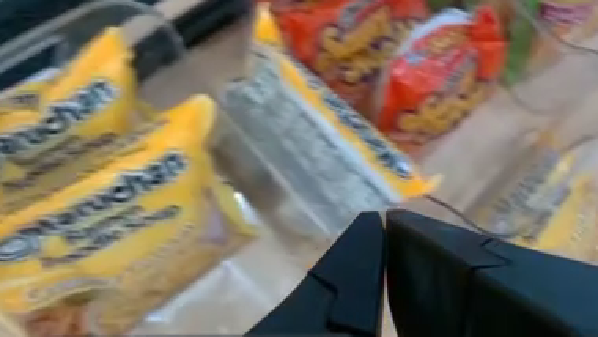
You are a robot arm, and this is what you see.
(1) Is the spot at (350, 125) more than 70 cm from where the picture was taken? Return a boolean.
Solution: false
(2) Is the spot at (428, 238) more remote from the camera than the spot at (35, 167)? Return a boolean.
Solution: false
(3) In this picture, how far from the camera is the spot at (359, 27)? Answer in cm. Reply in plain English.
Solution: The z-distance from the camera to the spot at (359, 27) is 34.7 cm.
